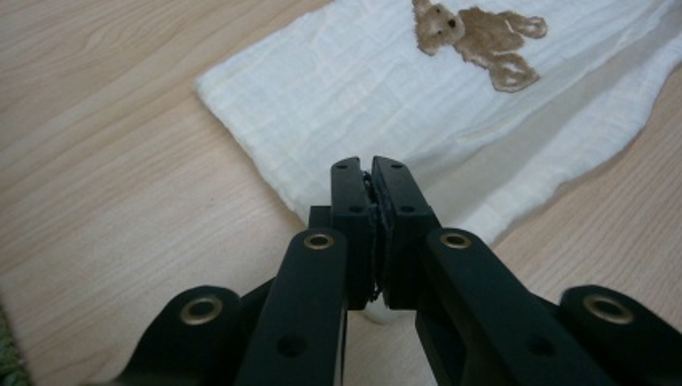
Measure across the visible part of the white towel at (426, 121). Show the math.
Real size ≈ 20.6 cm
Opposite edges: (221, 121), (644, 121)
Size in pixels = 644 − 221 = 423 px
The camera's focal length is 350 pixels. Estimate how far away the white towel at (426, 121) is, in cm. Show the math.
Distance from the camera = focal length × real size ÷ size in pixels = 350 × 20.6 ÷ 423 = 17.0 cm
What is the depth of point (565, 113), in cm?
17.1
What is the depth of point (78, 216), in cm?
13.6
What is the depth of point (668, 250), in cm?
13.7
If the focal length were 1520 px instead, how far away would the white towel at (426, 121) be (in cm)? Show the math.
Distance from the camera = focal length × real size ÷ size in pixels = 1520 × 20.6 ÷ 423 = 74.0 cm
